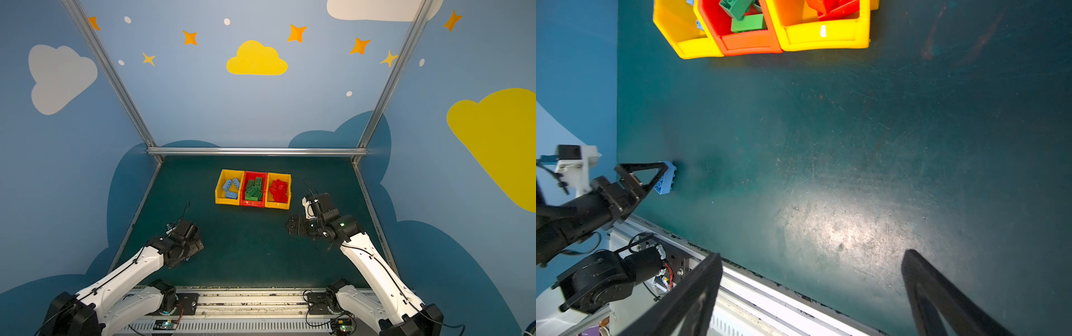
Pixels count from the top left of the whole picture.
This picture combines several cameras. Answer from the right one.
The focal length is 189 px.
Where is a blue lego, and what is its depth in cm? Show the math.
Position in the image: (666, 178)
Edges: (660, 194), (668, 161)
Size in pixels = sqrt((668 - 660)^2 + (194 - 161)^2) = 34 px
Physical size: about 7.3 cm
Distance = focal length * physical size / size in pixels = 189 * 7.3 / 34 = 40.6 cm
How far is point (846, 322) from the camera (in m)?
0.259
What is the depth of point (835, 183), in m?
0.264
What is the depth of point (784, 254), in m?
0.303
